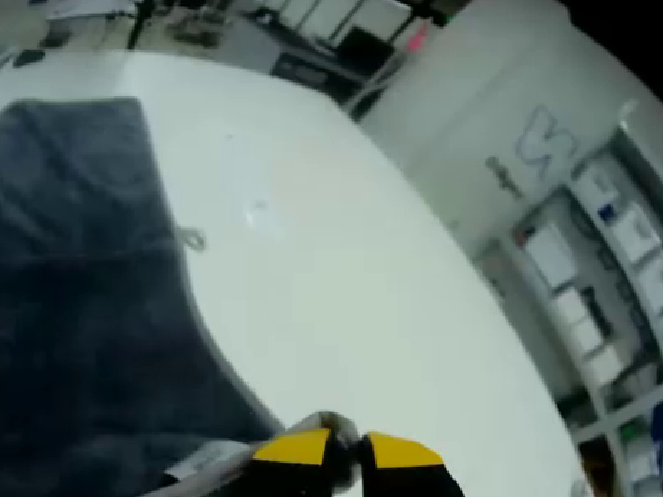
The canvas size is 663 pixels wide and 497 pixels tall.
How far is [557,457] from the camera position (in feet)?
1.49

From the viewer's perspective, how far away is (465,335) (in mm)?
533

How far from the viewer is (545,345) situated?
73.64 inches

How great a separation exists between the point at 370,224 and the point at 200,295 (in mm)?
375

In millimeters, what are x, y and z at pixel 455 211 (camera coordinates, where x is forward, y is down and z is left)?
(2444, -335, -1040)

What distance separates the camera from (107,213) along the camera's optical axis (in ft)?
0.91

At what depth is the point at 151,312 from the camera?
0.24 metres

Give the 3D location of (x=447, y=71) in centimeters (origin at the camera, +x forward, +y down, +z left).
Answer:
(220.6, -159.0, -97.5)

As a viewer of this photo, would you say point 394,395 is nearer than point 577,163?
Yes

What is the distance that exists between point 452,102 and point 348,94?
0.96m

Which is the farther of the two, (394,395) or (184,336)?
(394,395)

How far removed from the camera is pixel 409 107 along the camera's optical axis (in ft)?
8.19

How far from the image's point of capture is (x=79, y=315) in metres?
0.20

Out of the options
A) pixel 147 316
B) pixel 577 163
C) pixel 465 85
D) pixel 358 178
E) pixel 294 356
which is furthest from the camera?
pixel 465 85

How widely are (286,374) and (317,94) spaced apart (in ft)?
3.57

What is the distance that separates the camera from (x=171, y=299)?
0.868ft

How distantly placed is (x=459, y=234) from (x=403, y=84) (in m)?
1.47

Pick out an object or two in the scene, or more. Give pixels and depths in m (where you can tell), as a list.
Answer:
- towel (33,323)
- white table (337,280): 0.427 m
